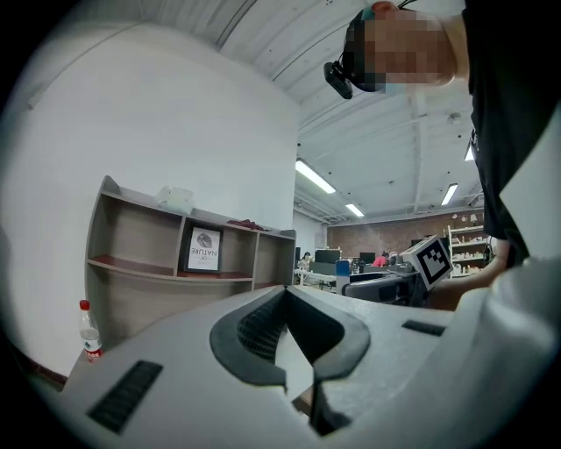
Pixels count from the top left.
Estimate depth: point x=269, y=112. Roughly is fine.
Answer: 36 inches
Estimate depth: point x=394, y=146. Roughly is fine.
Answer: 61 inches
Estimate depth: point x=216, y=193. Roughly is fine.
Answer: 24 inches
Estimate depth: point x=280, y=139. Roughly is fine.
Answer: 38 inches
Estimate depth: point x=209, y=150. Roughly is fine.
Answer: 23 inches
Estimate depth: point x=377, y=134. Roughly is fine.
Answer: 57 inches
How far are point x=402, y=191 and point x=269, y=112 from each other? Roughly is fine.
Answer: 144 inches
